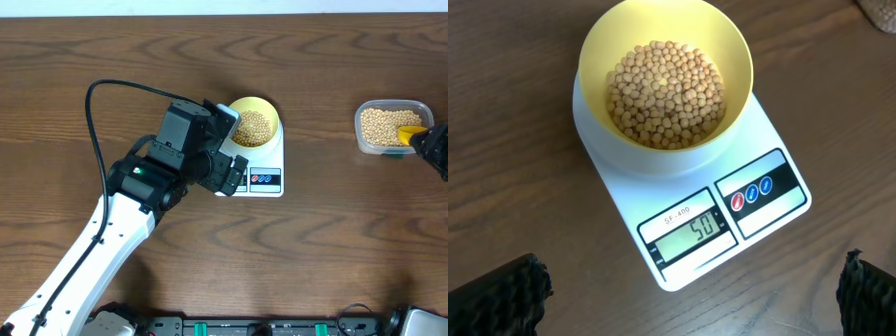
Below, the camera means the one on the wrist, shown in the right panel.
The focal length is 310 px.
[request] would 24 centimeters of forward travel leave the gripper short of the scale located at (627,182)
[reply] No
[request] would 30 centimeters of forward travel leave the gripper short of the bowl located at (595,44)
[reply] No
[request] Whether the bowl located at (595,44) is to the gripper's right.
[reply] No
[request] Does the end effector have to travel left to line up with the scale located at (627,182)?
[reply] Yes
